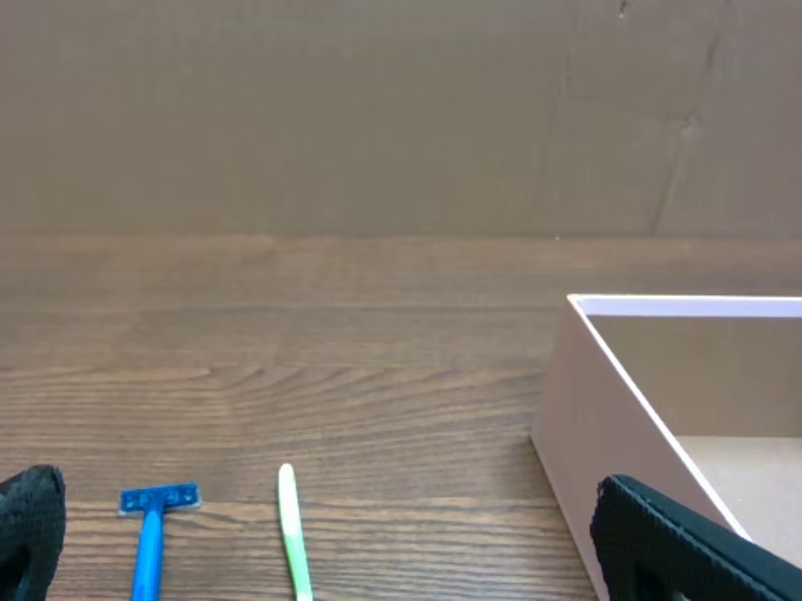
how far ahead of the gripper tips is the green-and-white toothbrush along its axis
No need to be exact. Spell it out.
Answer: fifteen centimetres
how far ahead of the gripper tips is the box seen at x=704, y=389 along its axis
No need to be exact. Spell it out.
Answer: twenty centimetres
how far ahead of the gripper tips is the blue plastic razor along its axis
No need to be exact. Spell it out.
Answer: fourteen centimetres
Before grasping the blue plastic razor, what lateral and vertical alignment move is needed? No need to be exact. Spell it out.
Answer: left: ten centimetres and down: fifteen centimetres
